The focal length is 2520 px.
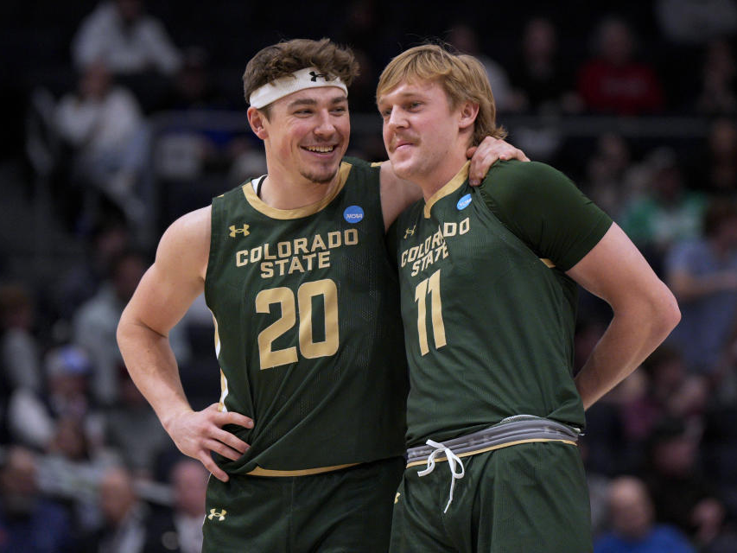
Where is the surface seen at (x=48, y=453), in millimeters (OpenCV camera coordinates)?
(-2340, 1293, 18444)

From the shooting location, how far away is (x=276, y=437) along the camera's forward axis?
896 cm

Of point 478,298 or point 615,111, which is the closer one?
point 478,298

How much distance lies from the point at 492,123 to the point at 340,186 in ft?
2.78

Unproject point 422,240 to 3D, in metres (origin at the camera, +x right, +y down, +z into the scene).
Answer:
(0.18, -0.12, 8.50)

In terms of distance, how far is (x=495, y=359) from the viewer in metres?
7.82

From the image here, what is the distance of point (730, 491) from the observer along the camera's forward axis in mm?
18370

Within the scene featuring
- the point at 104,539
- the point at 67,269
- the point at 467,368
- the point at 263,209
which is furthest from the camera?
the point at 67,269

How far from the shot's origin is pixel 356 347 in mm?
8900

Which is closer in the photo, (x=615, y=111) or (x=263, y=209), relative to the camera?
(x=263, y=209)

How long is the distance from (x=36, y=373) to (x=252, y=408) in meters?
11.1

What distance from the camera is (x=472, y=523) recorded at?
777cm

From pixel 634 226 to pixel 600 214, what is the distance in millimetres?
13534

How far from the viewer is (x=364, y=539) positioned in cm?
883

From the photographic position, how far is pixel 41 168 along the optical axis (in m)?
23.5

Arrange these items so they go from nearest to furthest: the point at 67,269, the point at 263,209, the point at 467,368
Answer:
the point at 467,368 < the point at 263,209 < the point at 67,269

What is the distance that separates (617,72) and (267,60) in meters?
15.7

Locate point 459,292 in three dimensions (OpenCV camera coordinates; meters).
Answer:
(0.29, 0.05, 8.02)

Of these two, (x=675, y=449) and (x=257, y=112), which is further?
(x=675, y=449)

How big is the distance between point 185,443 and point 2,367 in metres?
10.9

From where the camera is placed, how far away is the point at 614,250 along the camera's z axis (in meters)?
7.96

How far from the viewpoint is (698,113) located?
75.9 feet

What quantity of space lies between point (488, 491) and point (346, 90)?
214 centimetres
